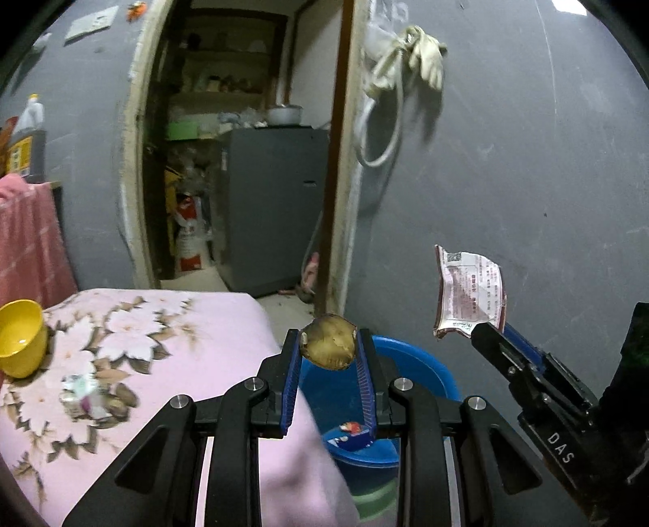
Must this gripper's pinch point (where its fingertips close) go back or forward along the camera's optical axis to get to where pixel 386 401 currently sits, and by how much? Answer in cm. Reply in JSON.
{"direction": "back", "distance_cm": 5.9}

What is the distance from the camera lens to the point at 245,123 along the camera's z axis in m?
1.61

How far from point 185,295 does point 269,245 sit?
0.85m

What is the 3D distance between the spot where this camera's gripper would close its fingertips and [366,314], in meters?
0.96

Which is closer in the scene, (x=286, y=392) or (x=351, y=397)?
(x=286, y=392)

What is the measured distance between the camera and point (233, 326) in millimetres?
306

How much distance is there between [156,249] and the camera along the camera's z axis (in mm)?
1217

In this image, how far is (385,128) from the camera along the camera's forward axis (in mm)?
744

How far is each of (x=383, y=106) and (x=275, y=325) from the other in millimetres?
999

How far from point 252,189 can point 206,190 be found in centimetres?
60.4

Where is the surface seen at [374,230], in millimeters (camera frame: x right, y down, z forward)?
(187, -162, 934)

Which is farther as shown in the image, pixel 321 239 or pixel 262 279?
pixel 262 279

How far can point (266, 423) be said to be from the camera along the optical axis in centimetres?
6.5

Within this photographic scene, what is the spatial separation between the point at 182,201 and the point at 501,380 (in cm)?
177.4

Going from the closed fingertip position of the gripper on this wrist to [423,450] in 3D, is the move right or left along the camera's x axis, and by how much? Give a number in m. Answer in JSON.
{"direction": "right", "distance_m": 0.025}

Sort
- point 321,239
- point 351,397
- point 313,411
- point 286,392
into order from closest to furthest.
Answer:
point 286,392, point 313,411, point 351,397, point 321,239

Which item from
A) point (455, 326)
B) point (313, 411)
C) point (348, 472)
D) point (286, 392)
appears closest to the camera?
point (286, 392)

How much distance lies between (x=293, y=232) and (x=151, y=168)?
0.90 metres

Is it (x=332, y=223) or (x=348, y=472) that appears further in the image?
(x=332, y=223)

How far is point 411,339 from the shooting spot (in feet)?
2.78

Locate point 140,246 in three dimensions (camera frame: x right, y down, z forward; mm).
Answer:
(-522, -75, 555)

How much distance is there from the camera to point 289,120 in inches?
42.13

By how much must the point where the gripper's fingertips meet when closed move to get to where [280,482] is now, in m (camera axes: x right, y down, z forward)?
(-0.036, 0.134, 0.013)

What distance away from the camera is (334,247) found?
3.104ft

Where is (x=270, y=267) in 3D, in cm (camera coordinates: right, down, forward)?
(-27.6, -2.7, 122.9)

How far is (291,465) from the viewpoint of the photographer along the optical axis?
16.0cm

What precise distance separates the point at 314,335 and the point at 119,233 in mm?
690
